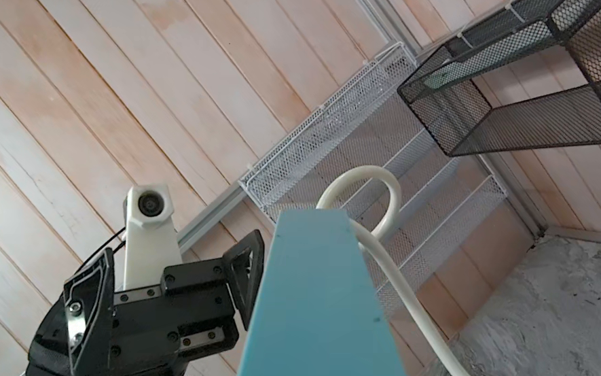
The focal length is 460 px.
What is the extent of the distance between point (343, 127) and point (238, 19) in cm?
27.8

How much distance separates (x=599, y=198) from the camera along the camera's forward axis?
0.71m

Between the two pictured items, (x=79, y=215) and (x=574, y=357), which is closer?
(x=574, y=357)

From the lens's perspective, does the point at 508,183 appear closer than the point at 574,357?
No

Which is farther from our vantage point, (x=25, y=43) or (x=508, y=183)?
(x=508, y=183)

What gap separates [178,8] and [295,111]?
0.26m

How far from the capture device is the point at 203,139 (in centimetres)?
80.0

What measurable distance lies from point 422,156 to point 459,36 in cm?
18.7

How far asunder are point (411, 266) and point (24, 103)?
0.67m

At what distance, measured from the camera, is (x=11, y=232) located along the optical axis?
748 millimetres

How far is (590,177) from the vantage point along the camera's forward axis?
699 mm

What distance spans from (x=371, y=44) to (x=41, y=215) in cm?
63.1

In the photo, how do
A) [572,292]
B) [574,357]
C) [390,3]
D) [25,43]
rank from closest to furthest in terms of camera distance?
[574,357] → [572,292] → [25,43] → [390,3]

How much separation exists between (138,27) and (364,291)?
0.78 meters

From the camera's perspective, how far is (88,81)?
0.77 meters

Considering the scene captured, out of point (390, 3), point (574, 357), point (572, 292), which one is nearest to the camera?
point (574, 357)

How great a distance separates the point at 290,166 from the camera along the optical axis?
71.9cm

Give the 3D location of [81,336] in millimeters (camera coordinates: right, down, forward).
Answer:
(-148, 93, 324)

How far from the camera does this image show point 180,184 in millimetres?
791

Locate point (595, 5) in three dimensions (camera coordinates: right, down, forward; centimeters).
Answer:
(25.8, -15.0, 37.8)

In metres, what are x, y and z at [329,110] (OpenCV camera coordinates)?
(0.046, -0.115, 0.706)

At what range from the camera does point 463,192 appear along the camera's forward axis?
0.76 m

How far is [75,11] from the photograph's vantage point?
0.76 meters
